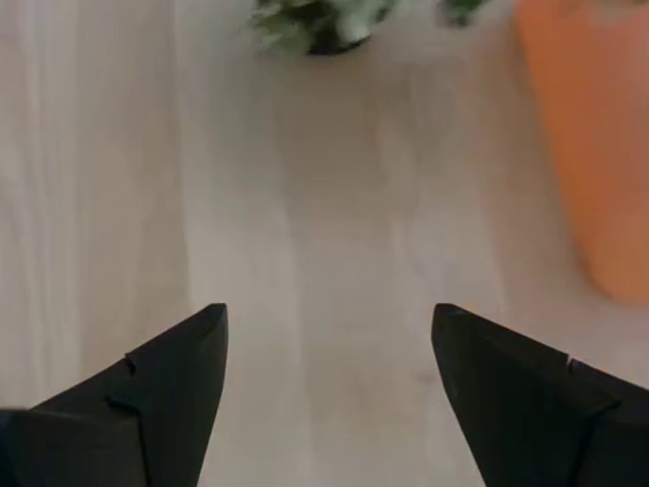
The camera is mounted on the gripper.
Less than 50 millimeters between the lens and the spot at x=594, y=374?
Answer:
no
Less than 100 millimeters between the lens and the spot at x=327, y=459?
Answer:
no
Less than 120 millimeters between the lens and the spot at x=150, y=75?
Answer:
no
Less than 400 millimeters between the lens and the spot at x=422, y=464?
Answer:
yes
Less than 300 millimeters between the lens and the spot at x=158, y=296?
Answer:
yes
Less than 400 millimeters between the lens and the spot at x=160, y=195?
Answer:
yes
